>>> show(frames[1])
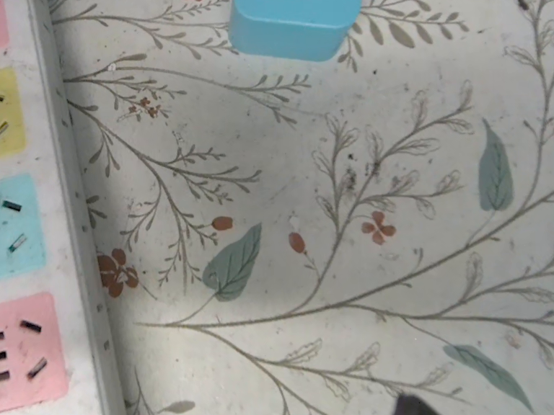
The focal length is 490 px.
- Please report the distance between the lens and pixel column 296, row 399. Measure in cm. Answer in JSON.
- {"value_cm": 20.5}
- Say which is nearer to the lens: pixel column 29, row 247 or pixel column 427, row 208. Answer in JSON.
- {"value": "pixel column 29, row 247"}
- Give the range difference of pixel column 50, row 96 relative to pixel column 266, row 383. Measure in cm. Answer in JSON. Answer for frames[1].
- {"value_cm": -3.0}
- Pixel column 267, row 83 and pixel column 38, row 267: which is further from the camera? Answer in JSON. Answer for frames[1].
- {"value": "pixel column 267, row 83"}
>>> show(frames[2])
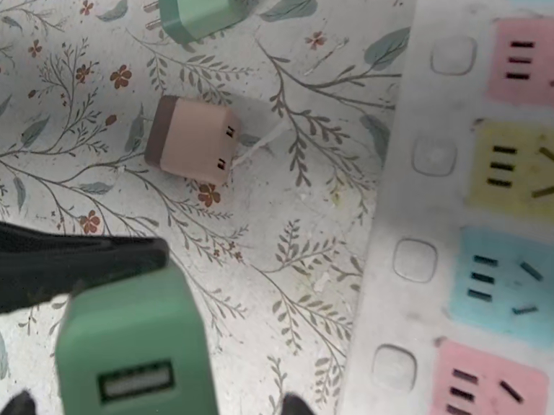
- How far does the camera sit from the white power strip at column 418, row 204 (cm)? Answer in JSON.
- {"value_cm": 22.7}
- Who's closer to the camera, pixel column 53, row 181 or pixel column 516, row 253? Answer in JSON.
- {"value": "pixel column 516, row 253"}
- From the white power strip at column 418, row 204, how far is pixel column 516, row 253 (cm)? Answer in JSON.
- {"value_cm": 3.6}
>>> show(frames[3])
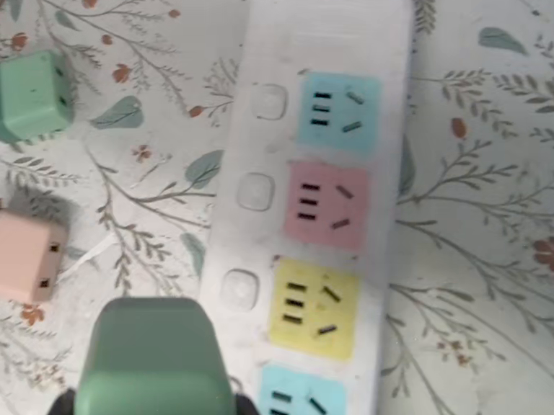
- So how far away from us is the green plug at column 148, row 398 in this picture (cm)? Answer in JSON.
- {"value_cm": 7.7}
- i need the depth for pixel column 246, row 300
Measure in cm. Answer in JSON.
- {"value_cm": 22.1}
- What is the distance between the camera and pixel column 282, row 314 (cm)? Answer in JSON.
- {"value_cm": 22.2}
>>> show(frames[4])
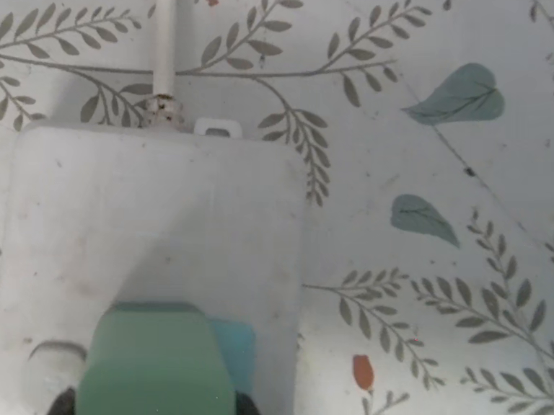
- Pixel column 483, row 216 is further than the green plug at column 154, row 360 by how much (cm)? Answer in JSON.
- {"value_cm": 9.5}
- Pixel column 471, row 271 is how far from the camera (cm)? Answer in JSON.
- {"value_cm": 17.5}
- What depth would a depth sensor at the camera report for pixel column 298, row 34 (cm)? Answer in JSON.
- {"value_cm": 16.2}
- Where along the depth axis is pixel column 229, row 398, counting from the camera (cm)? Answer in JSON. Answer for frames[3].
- {"value_cm": 8.2}
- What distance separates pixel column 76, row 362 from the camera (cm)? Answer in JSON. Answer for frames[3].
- {"value_cm": 24.8}
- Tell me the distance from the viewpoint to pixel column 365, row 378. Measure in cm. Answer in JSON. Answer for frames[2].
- {"value_cm": 22.6}
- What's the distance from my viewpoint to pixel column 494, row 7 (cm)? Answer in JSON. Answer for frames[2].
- {"value_cm": 22.6}
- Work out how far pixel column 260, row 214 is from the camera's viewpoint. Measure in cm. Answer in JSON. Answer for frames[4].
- {"value_cm": 12.9}
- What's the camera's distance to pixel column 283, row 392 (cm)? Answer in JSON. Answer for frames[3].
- {"value_cm": 21.7}
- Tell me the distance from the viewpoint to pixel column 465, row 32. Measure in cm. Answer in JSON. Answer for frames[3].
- {"value_cm": 27.2}
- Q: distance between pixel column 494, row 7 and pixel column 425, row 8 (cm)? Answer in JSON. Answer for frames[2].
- {"value_cm": 2.6}
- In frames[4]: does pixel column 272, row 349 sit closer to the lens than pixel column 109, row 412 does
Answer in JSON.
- {"value": false}
